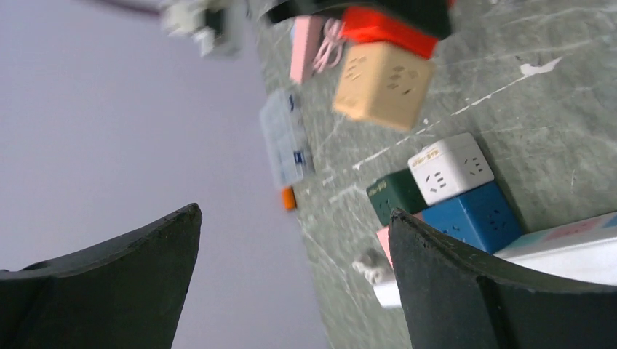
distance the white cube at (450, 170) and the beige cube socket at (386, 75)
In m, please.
0.133 metres.
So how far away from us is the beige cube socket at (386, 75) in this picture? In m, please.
0.232 metres.
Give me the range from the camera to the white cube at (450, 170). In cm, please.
31.0 centimetres.
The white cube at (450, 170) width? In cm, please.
7.3 centimetres.
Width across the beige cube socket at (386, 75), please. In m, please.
0.070 metres.
